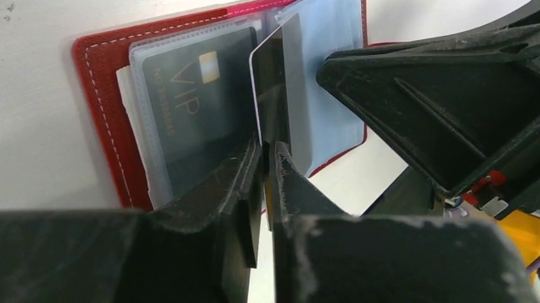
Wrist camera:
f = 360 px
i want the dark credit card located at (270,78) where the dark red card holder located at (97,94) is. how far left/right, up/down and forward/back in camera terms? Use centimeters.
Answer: left: 5.4, then down: 0.8, then back: 3.9
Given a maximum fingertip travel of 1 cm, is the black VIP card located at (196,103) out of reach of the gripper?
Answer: yes
